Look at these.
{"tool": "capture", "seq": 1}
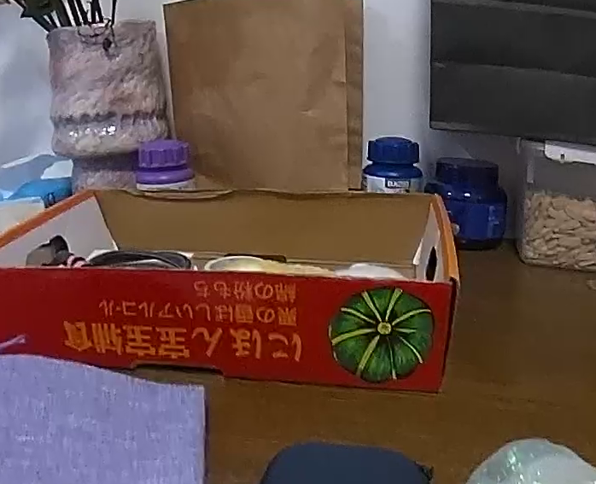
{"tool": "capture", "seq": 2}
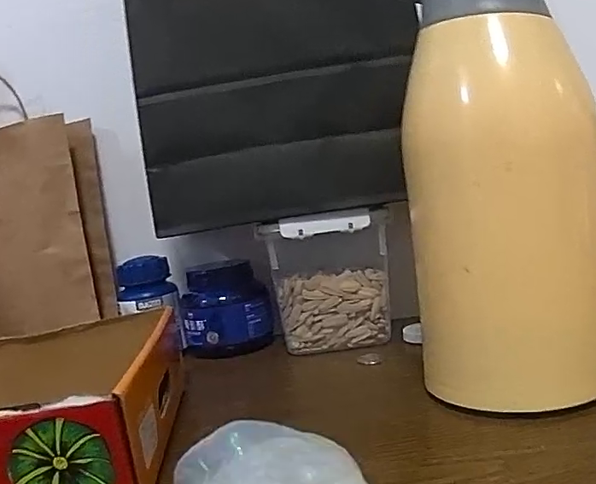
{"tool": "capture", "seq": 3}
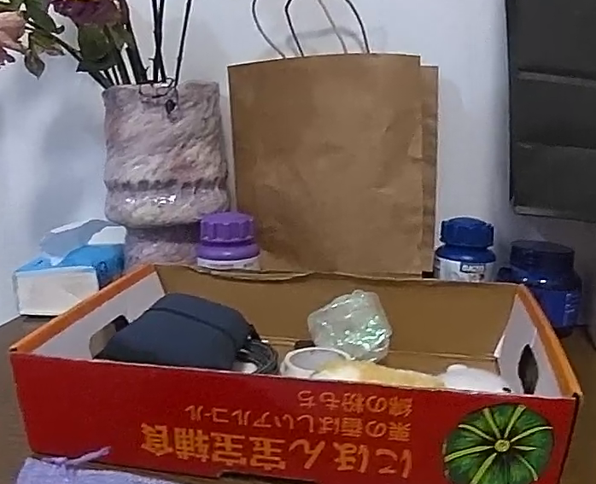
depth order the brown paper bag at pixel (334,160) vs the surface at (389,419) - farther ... the brown paper bag at pixel (334,160)
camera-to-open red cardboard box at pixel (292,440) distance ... 13 in
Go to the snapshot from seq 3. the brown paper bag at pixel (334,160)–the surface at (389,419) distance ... 14 in
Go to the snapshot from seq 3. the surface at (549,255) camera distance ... 23 in
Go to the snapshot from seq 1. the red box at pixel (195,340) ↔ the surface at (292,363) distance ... 2 in
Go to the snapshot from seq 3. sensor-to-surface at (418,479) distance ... 12 in
